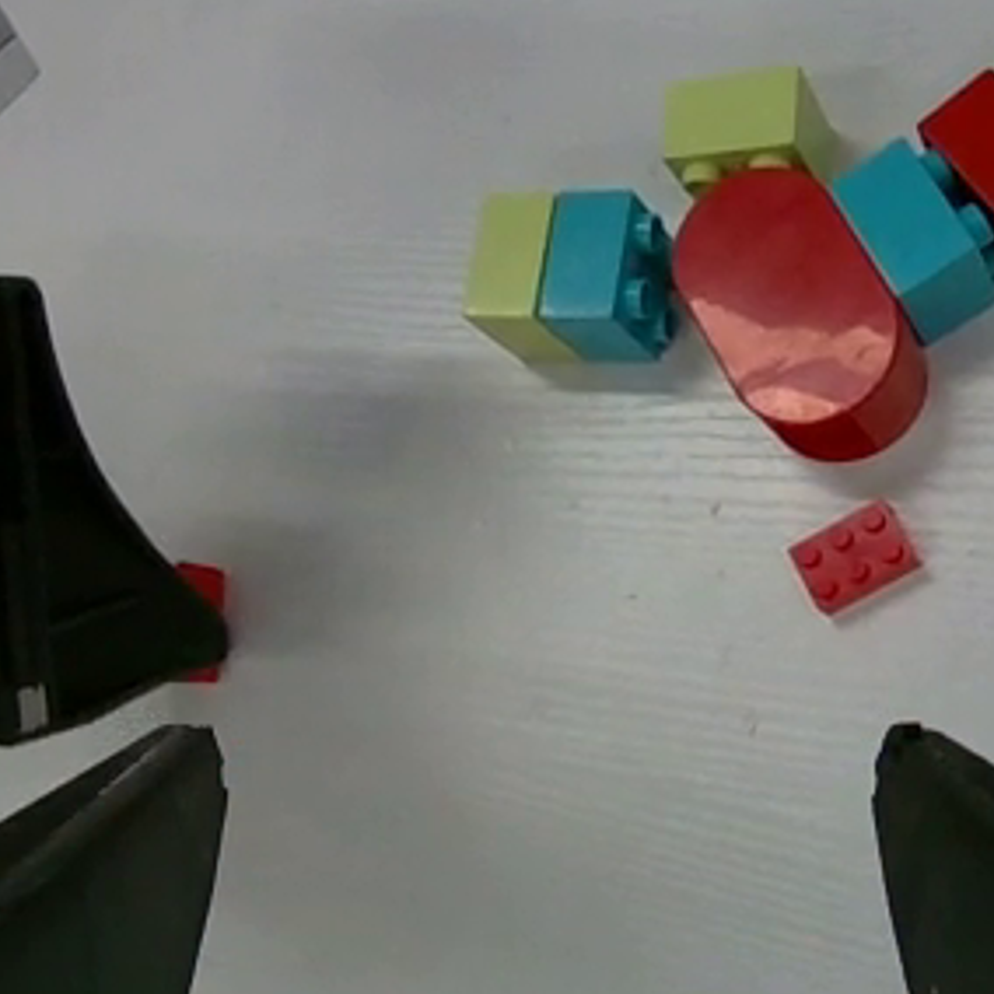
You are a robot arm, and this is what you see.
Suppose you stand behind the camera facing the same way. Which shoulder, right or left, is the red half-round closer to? right
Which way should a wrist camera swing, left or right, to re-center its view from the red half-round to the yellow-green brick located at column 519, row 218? left
